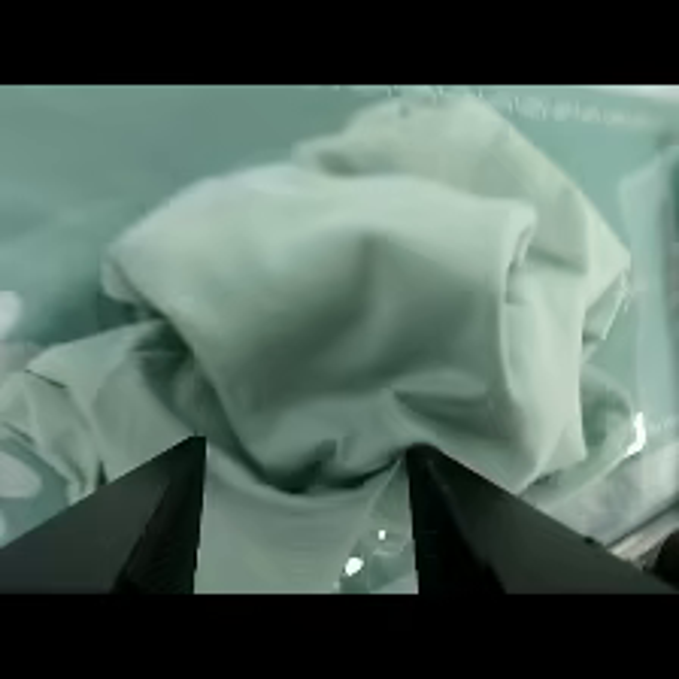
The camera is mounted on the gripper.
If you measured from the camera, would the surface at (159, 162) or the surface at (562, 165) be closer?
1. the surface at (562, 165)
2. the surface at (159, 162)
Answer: 2
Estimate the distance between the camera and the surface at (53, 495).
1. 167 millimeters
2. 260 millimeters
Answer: 2
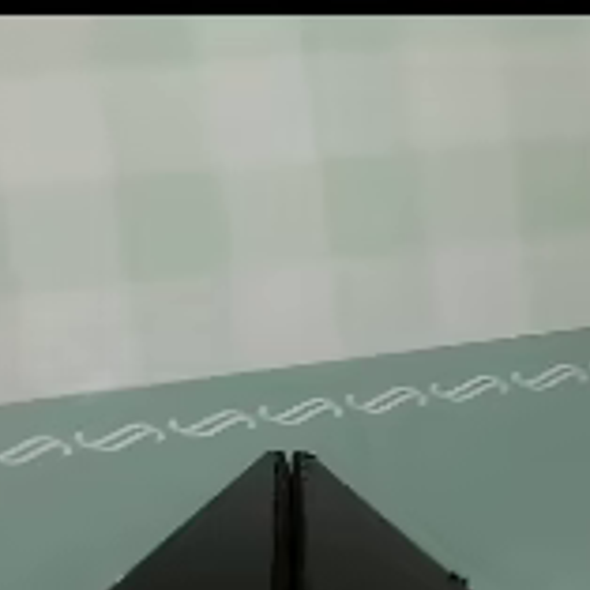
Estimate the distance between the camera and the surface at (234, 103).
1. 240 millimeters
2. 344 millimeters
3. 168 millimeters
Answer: 2
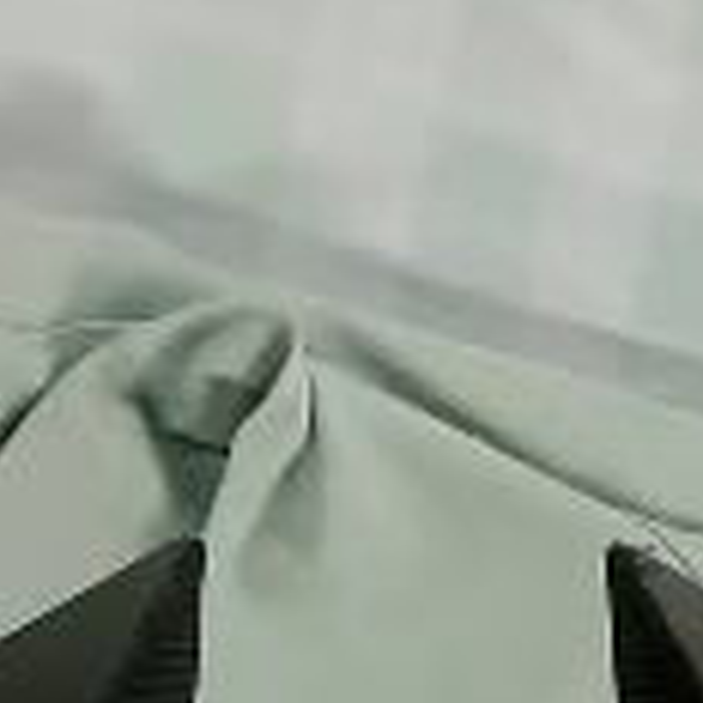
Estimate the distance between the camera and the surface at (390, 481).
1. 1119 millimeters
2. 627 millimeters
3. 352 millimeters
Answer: 3
